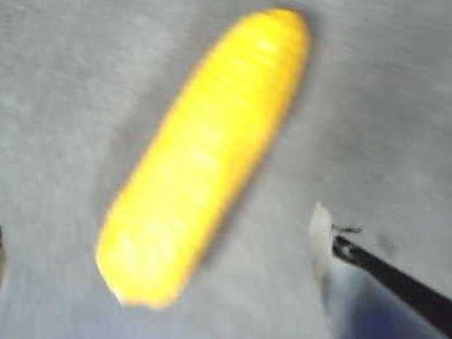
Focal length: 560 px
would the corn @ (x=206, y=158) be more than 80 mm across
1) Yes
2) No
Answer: 2) No
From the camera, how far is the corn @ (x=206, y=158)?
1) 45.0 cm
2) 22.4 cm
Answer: 2) 22.4 cm
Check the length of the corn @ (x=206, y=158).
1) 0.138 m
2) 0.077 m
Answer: 1) 0.138 m
